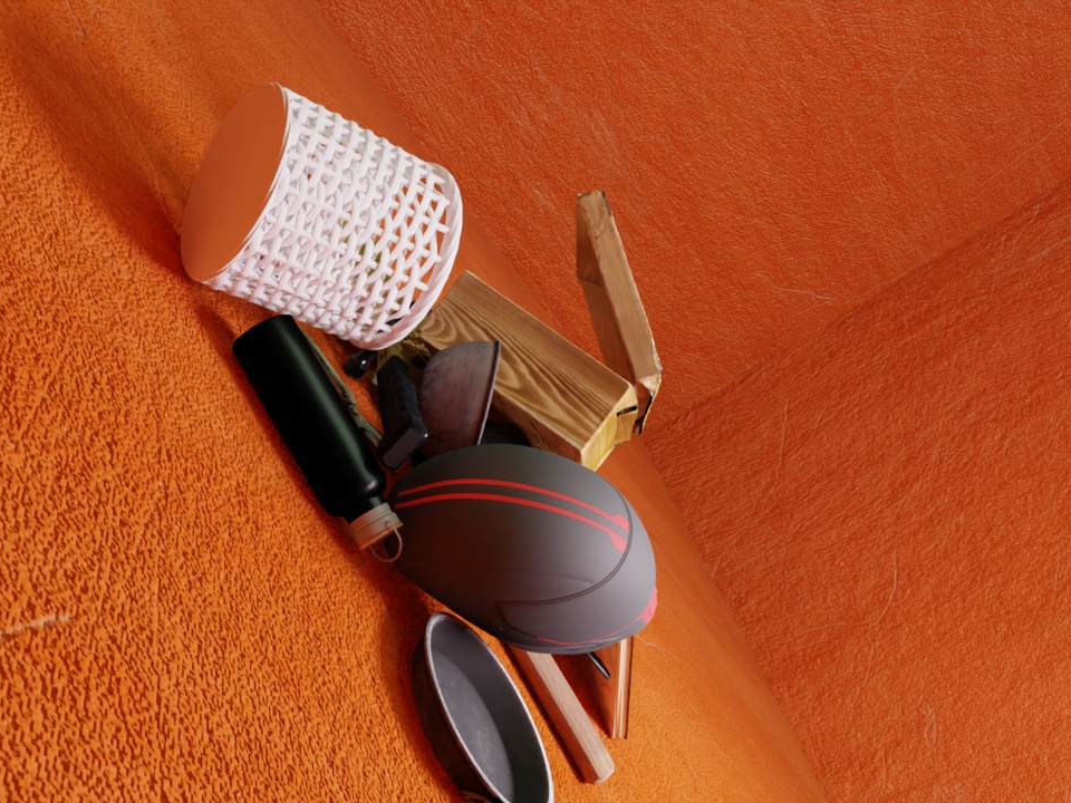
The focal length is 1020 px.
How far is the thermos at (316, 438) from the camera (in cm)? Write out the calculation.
Opposite edges: (260, 322), (396, 560)
Actual span across the view ≈ 23.7 cm
Span in the image = √((396 - 260)² + (560 - 322)²) = 274 px
Depth = focal length × actual span / span in the image = 1020 × 23.7 / 274 = 88.2 cm
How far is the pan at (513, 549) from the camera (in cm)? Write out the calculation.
Opposite edges: (398, 558), (638, 558)
Actual span across the view ≈ 26.0 cm
Span in the image = 638 - 398 = 240 px
Depth = focal length × actual span / span in the image = 1020 × 26.0 / 240 = 110.5 cm
